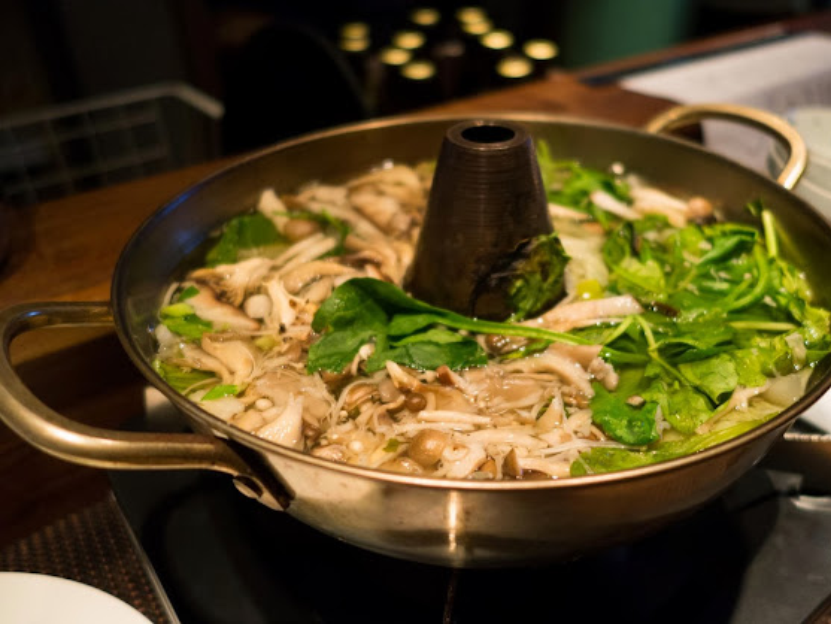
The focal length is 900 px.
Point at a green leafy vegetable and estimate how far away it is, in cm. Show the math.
Position in the image: (394, 329)
Edge pixels: (314, 323), (585, 341)
Apparent span = √((585 - 314)² + (341 - 323)²) = 272 px
Physical span ≈ 11.2 cm
Distance from the camera = focal length · physical span / apparent span = 900 · 11.2 / 272 = 37.1 cm
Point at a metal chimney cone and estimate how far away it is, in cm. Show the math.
Position in the image: (478, 215)
Edge pixels: (448, 308), (507, 121)
Apparent span = √((507 - 448)² + (308 - 121)²) = 196 px
Physical span ≈ 8.3 cm
Distance from the camera = focal length · physical span / apparent span = 900 · 8.3 / 196 = 38.1 cm
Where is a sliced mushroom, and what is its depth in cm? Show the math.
Position in the image: (233, 278)
Edge pixels: (190, 278), (267, 270)
Apparent span = √((267 - 190)² + (278 - 270)²) = 77 px
Physical span ≈ 3.6 cm
Distance from the camera = focal length · physical span / apparent span = 900 · 3.6 / 77 = 42.1 cm
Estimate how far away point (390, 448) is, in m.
0.336
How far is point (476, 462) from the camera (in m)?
0.326
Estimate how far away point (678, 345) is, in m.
0.374
